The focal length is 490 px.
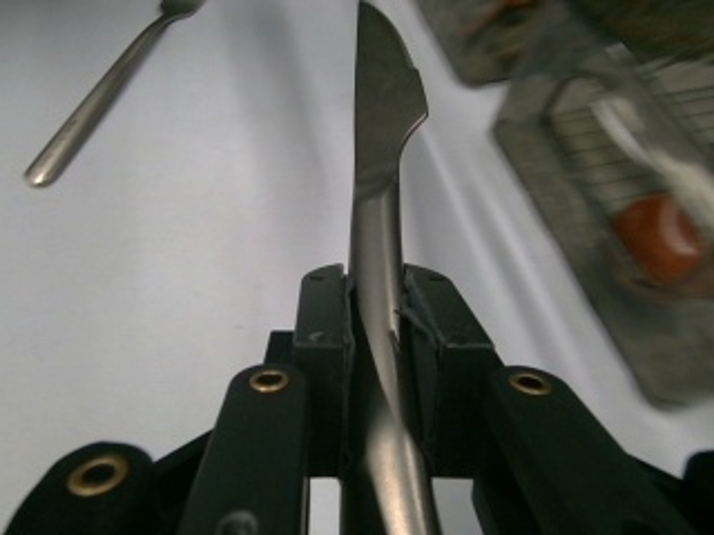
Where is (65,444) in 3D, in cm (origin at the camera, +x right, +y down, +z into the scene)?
(-9.9, 6.0, 15.7)

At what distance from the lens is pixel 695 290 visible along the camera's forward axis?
0.155 m

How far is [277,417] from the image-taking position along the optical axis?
0.195 feet

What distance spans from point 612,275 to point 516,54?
0.454 ft

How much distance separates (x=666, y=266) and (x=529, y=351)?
0.062 m

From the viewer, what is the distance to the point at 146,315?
0.183 metres

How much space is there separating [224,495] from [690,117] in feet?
1.006

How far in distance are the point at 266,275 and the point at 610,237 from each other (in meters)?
0.131

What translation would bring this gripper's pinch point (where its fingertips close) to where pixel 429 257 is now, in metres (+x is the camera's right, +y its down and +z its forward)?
(0.029, -0.011, 0.095)

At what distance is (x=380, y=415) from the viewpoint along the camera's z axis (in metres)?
0.075

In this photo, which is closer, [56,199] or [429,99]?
[56,199]

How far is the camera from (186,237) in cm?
20.2

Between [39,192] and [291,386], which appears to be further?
[39,192]

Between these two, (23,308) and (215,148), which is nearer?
(23,308)

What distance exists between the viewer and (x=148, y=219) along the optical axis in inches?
8.07

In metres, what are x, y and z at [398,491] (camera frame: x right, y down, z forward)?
(0.005, 0.030, 0.066)

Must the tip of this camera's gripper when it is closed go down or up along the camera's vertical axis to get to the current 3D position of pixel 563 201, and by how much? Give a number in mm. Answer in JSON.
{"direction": "up", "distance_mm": 33}

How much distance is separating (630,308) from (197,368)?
0.158 m

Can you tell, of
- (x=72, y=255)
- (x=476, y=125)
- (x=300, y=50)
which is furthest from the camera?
(x=300, y=50)

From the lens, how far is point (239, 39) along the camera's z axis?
0.271 meters

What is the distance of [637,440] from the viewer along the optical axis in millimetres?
177

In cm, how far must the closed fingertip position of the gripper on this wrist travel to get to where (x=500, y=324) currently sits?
10.0

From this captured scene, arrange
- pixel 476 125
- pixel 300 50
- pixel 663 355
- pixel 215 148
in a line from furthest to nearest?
pixel 300 50 → pixel 476 125 → pixel 215 148 → pixel 663 355

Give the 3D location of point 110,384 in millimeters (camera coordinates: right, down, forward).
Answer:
(-89, 42, 168)

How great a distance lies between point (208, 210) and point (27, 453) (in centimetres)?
11.3

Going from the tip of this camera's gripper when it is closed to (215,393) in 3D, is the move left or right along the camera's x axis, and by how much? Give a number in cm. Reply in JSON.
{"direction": "left", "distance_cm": 5.2}

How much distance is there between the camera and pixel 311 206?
216 millimetres
